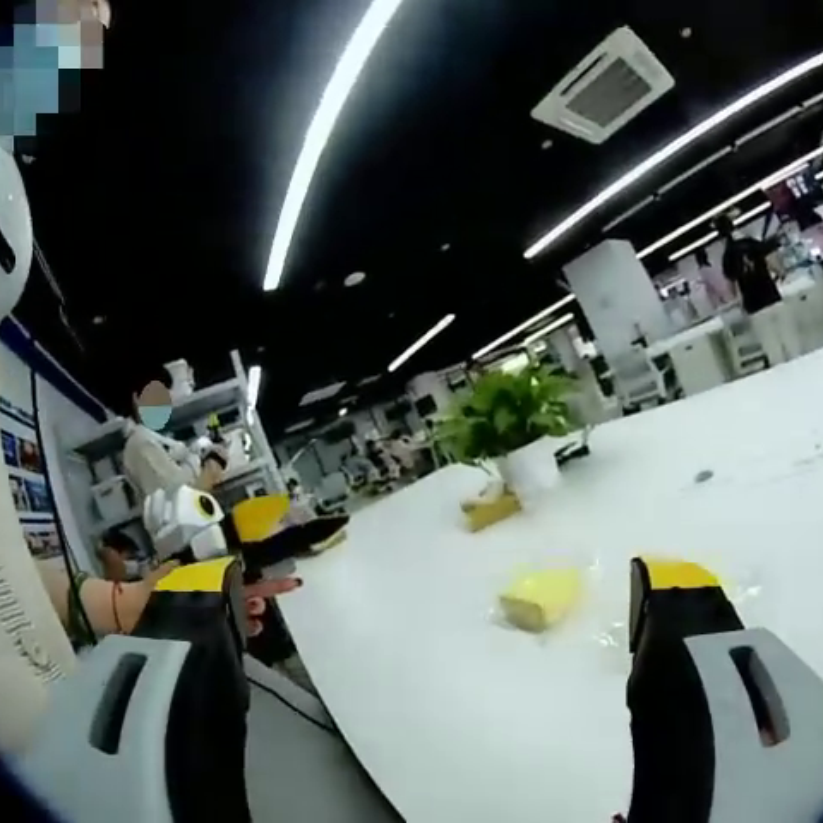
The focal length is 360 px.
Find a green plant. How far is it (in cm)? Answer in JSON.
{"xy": [511, 410], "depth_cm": 82.0}
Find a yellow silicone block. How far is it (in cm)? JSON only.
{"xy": [539, 600], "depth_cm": 34.2}
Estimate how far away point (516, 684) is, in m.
0.266
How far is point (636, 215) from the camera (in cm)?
439.7
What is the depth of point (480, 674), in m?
0.303
